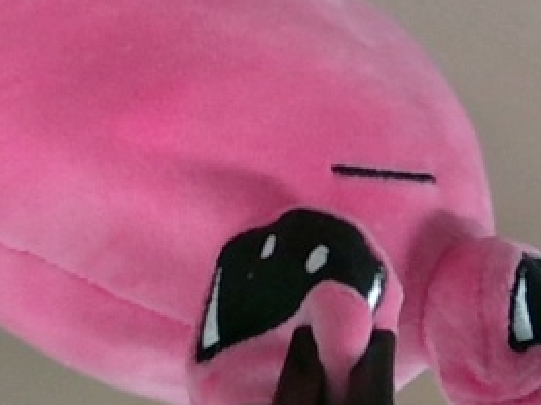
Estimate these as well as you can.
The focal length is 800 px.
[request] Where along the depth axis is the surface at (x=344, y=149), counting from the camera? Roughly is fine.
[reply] ~20 cm
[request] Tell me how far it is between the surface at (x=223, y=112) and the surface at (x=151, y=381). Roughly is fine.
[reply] ~7 cm
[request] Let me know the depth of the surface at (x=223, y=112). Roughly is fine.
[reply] ~20 cm
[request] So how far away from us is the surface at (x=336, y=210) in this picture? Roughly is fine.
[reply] ~19 cm
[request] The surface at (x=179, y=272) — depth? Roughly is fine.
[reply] ~19 cm
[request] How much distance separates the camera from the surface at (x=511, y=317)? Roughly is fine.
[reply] ~18 cm
